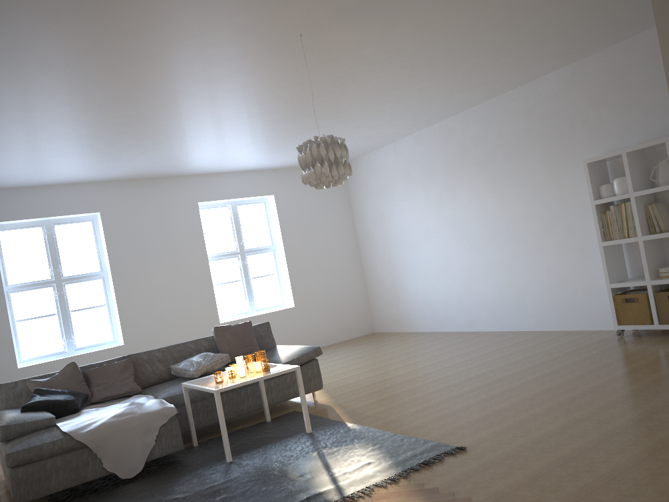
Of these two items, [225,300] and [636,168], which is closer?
[636,168]

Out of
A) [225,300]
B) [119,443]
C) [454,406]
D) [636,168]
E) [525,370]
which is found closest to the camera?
[119,443]

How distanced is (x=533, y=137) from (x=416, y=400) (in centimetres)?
346

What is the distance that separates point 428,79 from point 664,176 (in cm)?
231

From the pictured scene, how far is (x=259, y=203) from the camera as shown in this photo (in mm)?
8992

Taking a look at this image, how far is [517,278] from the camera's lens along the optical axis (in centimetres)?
703

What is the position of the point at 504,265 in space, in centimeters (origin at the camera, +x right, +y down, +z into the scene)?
(207, 18, 717)

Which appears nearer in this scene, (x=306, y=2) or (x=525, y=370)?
(x=306, y=2)

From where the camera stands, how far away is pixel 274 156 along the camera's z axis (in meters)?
8.00

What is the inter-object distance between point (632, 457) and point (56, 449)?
336cm

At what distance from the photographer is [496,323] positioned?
24.3 ft

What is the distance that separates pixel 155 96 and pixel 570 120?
13.6ft

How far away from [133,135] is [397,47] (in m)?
2.71

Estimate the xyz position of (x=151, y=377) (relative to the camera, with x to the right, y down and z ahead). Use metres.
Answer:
(-1.65, 1.14, 5.31)

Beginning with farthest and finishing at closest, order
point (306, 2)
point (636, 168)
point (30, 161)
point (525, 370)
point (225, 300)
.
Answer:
point (225, 300)
point (30, 161)
point (636, 168)
point (525, 370)
point (306, 2)

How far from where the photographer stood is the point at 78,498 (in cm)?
381

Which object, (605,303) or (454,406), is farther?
(605,303)

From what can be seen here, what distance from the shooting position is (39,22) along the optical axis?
3240 millimetres

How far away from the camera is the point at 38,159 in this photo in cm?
599

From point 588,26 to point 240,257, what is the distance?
18.0 ft

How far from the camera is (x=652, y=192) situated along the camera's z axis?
523 cm

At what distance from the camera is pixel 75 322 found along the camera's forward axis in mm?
7428

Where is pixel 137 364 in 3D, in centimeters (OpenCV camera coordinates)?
(-178, 103, 532)
